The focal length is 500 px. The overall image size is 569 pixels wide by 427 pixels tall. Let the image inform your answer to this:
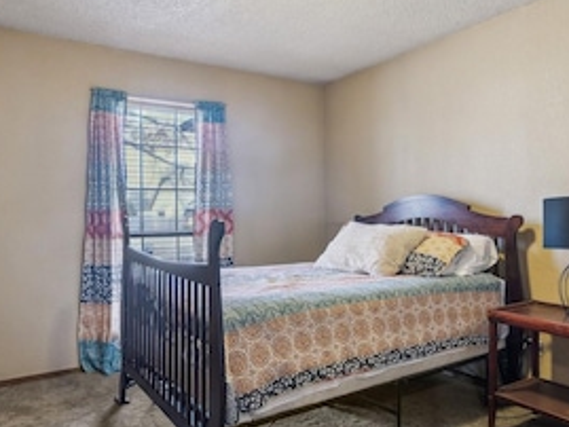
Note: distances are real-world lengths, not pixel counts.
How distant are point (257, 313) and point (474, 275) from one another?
160cm

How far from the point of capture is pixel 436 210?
3625 millimetres

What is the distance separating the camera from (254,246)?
453cm

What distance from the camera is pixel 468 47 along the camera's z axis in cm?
344

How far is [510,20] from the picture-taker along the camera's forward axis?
10.3ft

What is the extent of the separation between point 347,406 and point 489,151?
1.92 meters

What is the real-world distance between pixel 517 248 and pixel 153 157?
2.84m

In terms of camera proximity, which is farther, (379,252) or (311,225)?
(311,225)

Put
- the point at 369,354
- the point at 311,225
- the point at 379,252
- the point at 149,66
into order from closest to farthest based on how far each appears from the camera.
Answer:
1. the point at 369,354
2. the point at 379,252
3. the point at 149,66
4. the point at 311,225

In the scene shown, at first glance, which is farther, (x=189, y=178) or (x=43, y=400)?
(x=189, y=178)

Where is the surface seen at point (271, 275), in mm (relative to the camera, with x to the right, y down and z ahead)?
(-68, 398, 3185)

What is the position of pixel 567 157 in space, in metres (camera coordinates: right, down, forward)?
(1.67, -0.33, 2.84)

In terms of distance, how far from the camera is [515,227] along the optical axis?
3.07 meters

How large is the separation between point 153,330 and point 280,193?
88.2 inches

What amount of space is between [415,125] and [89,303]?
282cm

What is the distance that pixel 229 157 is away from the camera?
4.41m

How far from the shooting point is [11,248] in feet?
11.8

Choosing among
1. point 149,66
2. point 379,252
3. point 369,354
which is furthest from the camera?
point 149,66

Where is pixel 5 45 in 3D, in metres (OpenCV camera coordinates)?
(-1.93, -1.17, 3.58)

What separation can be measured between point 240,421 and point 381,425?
1.12 m

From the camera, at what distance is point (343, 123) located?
468 centimetres

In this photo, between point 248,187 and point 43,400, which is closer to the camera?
point 43,400

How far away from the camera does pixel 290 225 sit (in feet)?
15.5
